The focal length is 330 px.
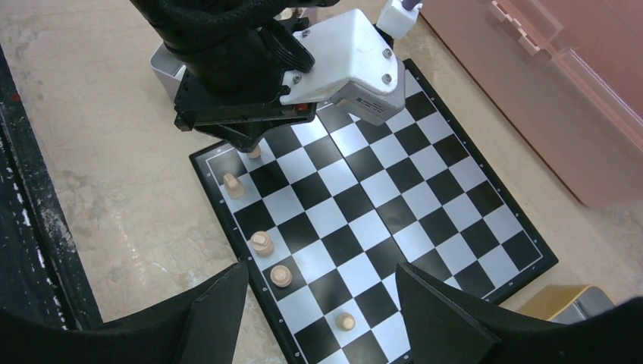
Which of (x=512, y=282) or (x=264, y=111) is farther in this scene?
(x=512, y=282)

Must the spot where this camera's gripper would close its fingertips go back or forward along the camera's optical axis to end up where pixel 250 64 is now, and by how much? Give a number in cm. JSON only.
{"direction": "forward", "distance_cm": 5.0}

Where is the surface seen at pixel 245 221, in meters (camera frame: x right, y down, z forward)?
(-0.080, 0.035, 0.323)

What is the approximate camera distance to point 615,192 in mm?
324

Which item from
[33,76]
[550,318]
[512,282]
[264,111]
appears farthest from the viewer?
[33,76]

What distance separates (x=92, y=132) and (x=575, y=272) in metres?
0.546

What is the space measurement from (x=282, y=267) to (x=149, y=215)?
0.490ft

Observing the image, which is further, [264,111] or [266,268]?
[266,268]

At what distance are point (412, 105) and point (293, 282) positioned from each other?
23.6 centimetres

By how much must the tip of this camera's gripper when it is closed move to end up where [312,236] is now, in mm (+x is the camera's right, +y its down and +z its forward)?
(-13, 14, 178)

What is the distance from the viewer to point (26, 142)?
0.347 metres

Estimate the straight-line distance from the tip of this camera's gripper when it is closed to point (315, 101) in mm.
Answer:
103

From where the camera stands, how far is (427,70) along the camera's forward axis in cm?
41.8

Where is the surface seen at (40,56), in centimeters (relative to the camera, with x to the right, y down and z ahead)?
(-33.5, -15.1, 38.0)

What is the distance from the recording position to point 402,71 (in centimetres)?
20.3

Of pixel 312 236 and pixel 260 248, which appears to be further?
pixel 312 236

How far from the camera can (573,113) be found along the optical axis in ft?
1.033

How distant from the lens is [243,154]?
1.133 ft

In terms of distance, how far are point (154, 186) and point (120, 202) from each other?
0.119 feet

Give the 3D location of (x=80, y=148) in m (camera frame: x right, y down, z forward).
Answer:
(-0.265, -0.041, 0.350)

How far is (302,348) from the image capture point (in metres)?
0.292

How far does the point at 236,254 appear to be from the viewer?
12.33 inches

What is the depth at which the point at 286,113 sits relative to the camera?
212 millimetres

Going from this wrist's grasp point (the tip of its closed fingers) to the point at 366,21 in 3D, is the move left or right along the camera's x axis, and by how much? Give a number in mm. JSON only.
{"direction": "right", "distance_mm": 25}

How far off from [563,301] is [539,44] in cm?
24.1

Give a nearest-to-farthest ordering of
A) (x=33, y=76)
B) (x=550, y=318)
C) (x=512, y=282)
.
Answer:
(x=550, y=318) < (x=512, y=282) < (x=33, y=76)
